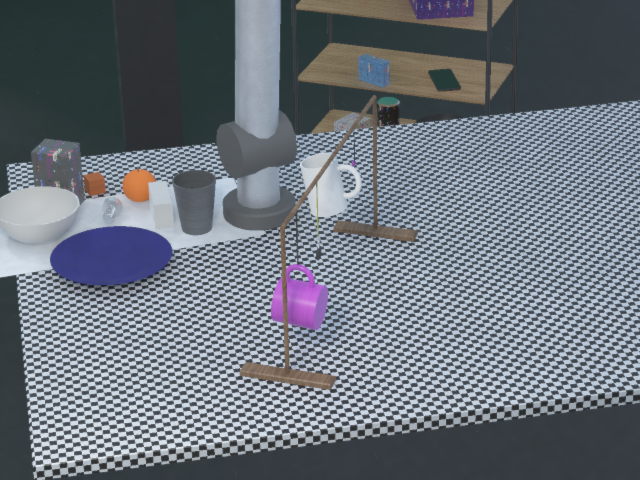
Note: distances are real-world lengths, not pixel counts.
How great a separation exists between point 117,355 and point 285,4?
3.95 metres

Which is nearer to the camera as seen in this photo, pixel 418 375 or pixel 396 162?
pixel 418 375

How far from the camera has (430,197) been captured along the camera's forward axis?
354.9 cm

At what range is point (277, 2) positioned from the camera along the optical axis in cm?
324.0

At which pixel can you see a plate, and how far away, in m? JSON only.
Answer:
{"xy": [111, 255], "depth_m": 3.356}

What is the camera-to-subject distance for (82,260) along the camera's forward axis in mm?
3341

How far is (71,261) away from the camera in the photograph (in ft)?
10.93

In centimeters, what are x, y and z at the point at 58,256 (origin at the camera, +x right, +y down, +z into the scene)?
(-49.0, 3.1, 333.1)

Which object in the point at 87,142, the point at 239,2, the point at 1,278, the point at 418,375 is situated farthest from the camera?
the point at 87,142

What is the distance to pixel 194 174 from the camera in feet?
11.29

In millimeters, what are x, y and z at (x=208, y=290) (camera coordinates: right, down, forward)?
(-203, 92, 3241)

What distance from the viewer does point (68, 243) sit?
3.37 metres

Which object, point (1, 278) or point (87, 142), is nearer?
point (1, 278)

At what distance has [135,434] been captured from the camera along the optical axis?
2841 mm

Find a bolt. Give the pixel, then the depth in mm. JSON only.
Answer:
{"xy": [111, 208], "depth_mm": 3476}

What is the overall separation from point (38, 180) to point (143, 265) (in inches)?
13.08

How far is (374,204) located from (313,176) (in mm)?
332

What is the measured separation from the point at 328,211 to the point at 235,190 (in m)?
0.45

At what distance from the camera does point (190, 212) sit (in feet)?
11.15
